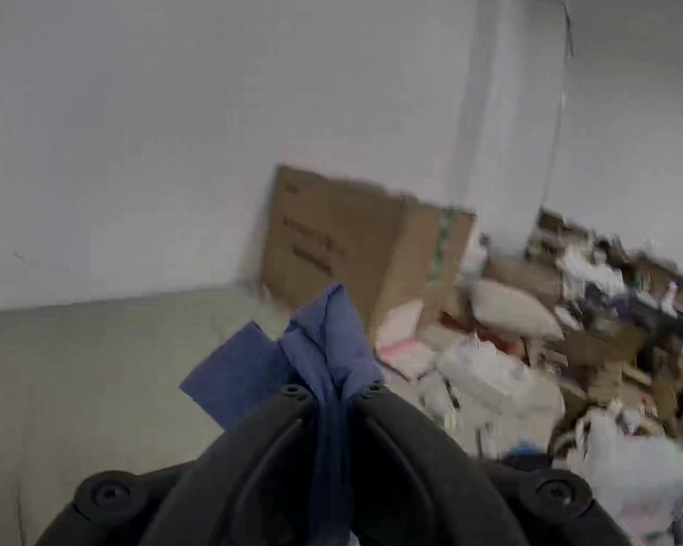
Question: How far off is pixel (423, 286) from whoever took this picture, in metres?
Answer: Pixel (423, 286) sits about 1.001 m away.

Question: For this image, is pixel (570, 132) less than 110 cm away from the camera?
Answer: Nope

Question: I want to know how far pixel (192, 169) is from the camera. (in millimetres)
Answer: Maybe 887 mm.

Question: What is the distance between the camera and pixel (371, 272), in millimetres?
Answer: About 845 mm.

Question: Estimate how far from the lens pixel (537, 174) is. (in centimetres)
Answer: That's 246.8 cm.

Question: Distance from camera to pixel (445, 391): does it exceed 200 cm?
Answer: Nope

